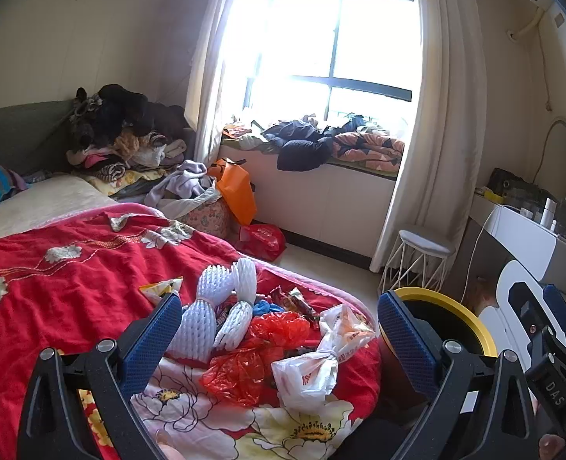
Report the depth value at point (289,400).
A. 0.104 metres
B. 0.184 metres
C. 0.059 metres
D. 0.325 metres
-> B. 0.184 metres
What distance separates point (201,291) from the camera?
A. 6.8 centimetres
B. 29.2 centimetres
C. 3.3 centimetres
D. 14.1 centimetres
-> B. 29.2 centimetres
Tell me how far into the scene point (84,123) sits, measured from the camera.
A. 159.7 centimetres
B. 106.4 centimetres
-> B. 106.4 centimetres
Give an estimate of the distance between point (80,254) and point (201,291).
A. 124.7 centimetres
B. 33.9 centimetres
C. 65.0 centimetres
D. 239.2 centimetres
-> B. 33.9 centimetres
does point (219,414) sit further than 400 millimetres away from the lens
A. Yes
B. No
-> B. No
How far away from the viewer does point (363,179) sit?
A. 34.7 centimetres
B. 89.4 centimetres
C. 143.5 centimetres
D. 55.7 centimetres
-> C. 143.5 centimetres
